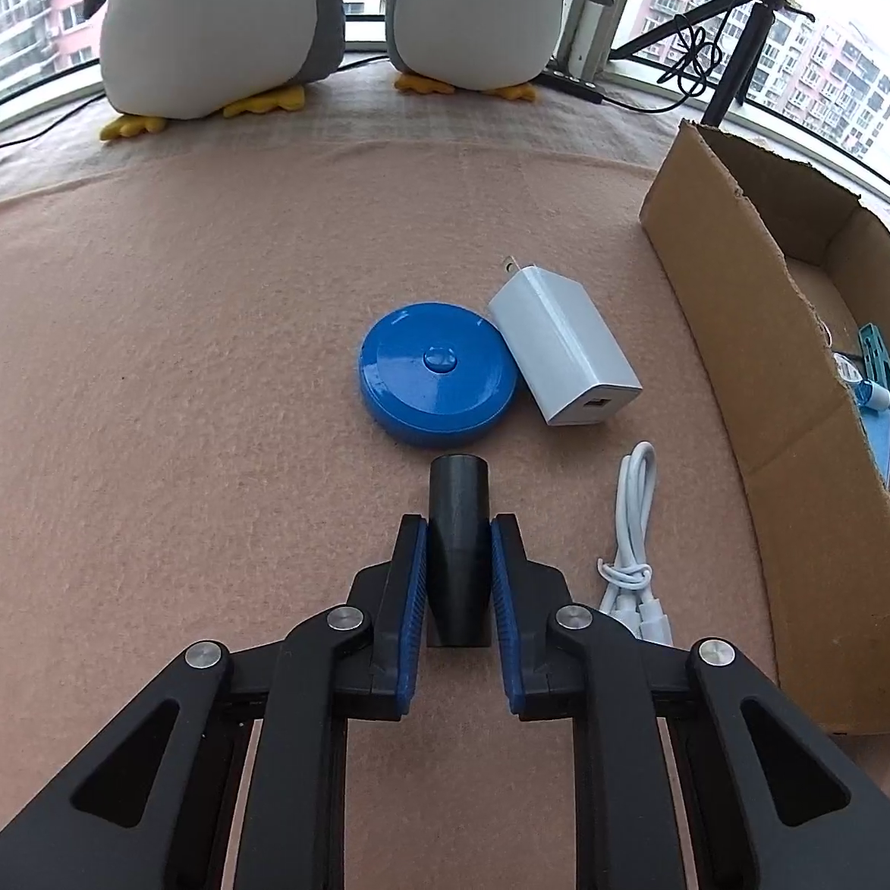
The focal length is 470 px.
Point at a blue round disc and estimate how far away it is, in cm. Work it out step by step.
Pixel: (438, 376)
Endpoints: (368, 410), (502, 337)
Size in the image = sqrt((502 - 368)**2 + (410 - 337)**2) = 153 px
Real size ~ 4.8 cm
Distance from the camera = focal length * real size / size in the image = 470 * 4.8 / 153 = 14.7 cm
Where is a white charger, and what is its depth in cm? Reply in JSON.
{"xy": [564, 353], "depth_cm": 12.9}
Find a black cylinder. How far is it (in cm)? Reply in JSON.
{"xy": [459, 511], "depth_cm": 11.8}
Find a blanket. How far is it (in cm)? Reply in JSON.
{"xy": [89, 360], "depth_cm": 13.5}
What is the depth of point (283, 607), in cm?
11.0
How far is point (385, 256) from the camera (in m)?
0.177
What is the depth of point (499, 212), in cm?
20.2
